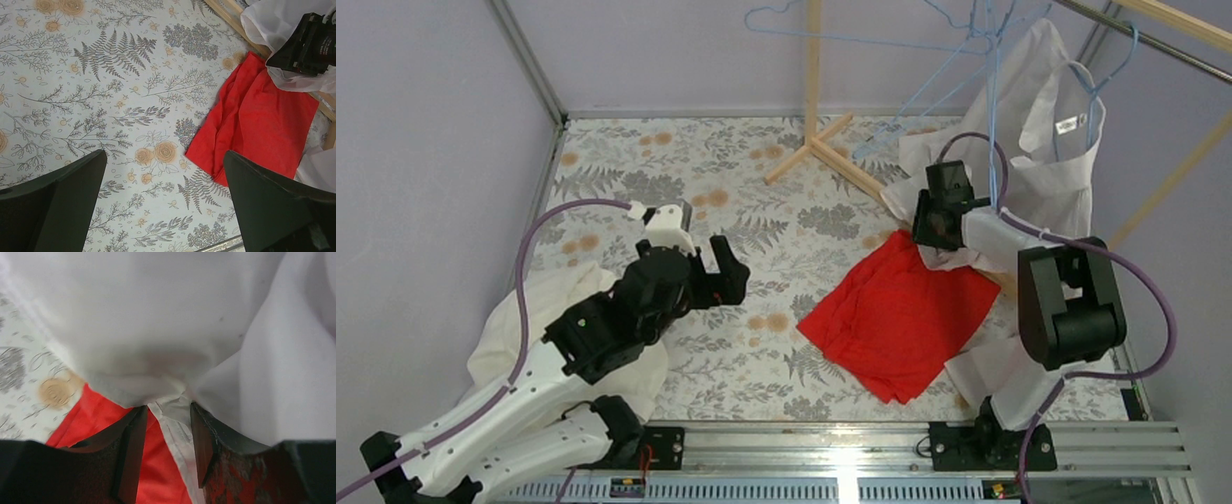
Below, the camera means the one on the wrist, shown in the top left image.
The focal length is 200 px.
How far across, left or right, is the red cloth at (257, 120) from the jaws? Right by 19.2 centimeters
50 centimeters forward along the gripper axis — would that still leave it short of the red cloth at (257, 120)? No
